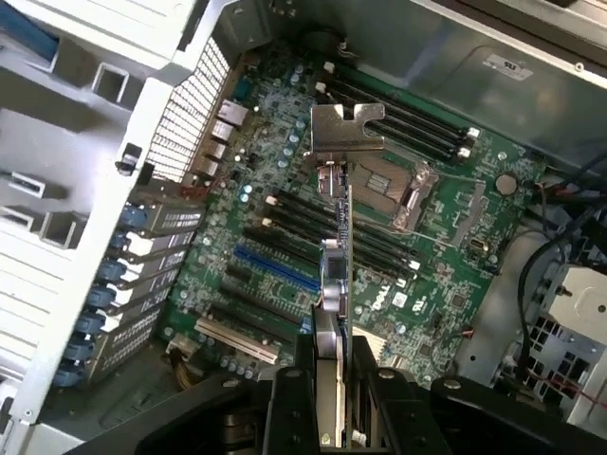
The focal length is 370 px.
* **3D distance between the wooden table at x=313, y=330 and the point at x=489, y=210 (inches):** wooden table not visible
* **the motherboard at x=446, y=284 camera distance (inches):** 14.3
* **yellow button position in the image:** no yellow button in this image
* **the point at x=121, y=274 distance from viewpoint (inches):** 10.1
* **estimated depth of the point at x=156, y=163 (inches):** 10.1
